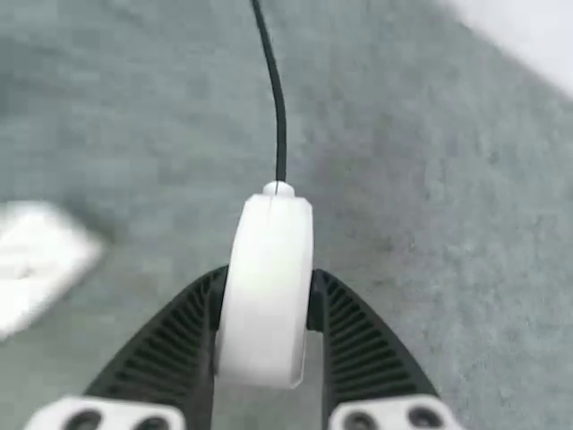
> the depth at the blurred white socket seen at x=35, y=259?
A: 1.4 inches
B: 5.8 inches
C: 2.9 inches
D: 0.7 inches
B
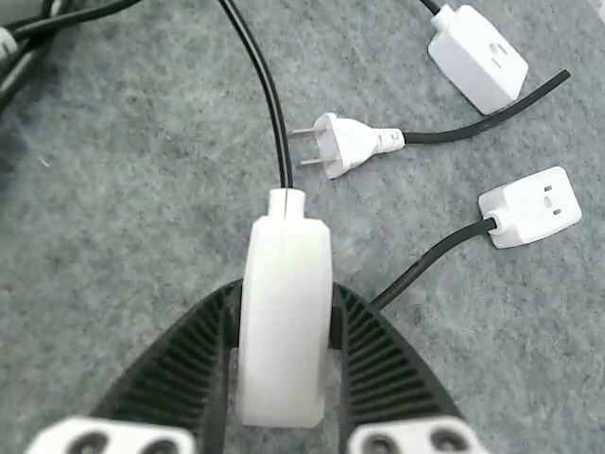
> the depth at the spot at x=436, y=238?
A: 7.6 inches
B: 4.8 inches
A
